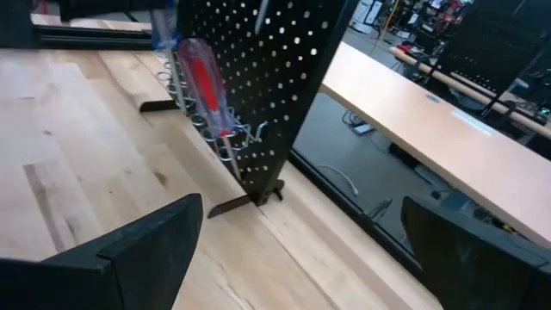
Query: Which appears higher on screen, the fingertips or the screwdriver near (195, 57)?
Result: The screwdriver near (195, 57).
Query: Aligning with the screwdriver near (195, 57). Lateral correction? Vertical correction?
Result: Left 0.088 m, up 0.052 m.
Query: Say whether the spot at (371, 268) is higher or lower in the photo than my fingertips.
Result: Lower.
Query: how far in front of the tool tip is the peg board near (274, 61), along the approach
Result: 0.227 m.
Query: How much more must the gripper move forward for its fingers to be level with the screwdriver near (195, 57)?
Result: 0.186 m.
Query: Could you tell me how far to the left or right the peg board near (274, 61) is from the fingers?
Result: Left 0.014 m.
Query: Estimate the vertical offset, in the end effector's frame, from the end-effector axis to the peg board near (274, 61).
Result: Up 0.047 m.
